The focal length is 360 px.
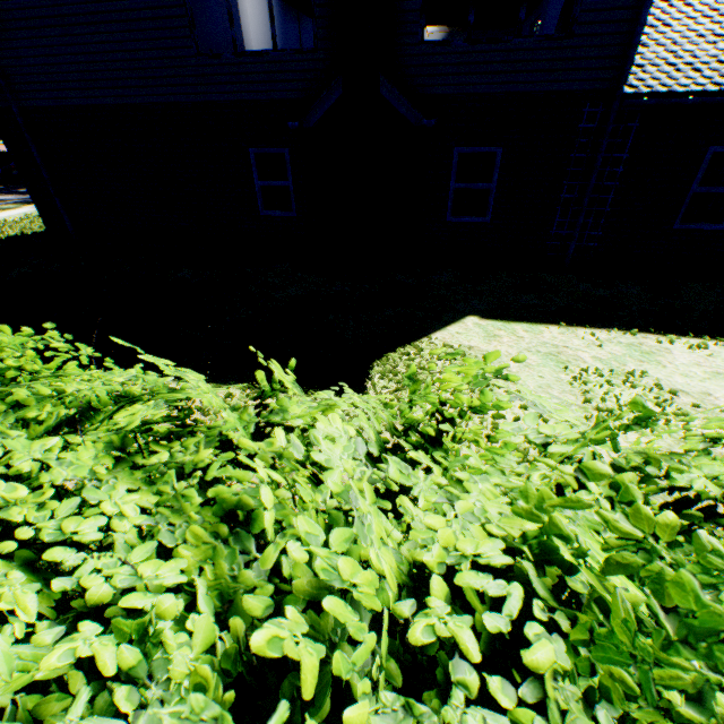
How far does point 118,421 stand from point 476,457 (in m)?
1.76

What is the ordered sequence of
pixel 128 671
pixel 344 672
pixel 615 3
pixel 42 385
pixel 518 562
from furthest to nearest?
pixel 615 3
pixel 42 385
pixel 518 562
pixel 128 671
pixel 344 672

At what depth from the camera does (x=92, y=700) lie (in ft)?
3.80

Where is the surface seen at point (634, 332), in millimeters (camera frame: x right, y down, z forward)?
(4824, -531, 6418)

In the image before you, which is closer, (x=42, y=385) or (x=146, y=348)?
(x=42, y=385)

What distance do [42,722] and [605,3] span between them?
10677 millimetres

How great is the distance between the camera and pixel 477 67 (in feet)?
24.0

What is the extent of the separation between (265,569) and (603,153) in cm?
973

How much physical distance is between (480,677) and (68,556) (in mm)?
1505

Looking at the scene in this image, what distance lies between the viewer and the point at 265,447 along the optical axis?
64.4 inches

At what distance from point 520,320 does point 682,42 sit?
6.26 metres

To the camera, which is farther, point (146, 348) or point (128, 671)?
point (146, 348)

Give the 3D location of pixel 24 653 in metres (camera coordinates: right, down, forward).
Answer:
(-1.05, 0.91, 1.13)

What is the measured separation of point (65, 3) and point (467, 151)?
963cm

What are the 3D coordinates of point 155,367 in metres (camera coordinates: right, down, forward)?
(-3.43, 0.08, 6.01)

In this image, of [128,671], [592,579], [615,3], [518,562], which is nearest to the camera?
[128,671]

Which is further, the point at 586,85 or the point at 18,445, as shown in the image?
the point at 586,85

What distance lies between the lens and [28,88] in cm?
933

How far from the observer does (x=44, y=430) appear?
2.06m

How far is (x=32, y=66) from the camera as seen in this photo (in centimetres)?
900

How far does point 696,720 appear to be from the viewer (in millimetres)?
858

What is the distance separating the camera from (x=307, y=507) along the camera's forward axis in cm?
146

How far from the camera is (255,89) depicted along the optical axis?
8312 millimetres
